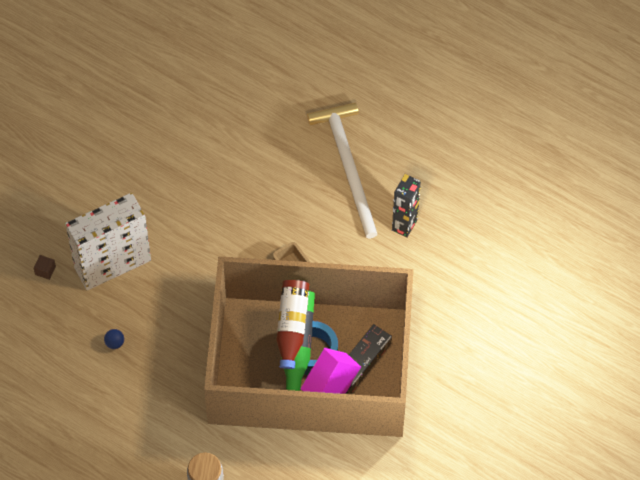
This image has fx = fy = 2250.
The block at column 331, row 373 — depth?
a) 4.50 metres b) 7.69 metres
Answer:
a)
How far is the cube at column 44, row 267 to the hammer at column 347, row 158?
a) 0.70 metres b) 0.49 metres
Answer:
a)
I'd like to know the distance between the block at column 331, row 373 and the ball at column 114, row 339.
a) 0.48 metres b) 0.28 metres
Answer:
a)
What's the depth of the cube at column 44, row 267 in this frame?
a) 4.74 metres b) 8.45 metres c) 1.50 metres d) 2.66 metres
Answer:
a)
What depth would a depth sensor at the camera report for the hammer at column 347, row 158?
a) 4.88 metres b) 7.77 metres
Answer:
a)
